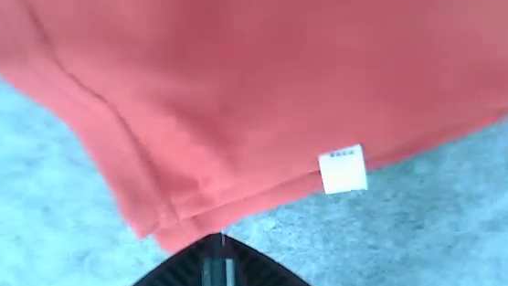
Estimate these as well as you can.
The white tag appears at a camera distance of 16 centimetres.
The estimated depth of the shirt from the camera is 14 centimetres.
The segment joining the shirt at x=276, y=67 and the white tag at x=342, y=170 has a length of 5 centimetres.
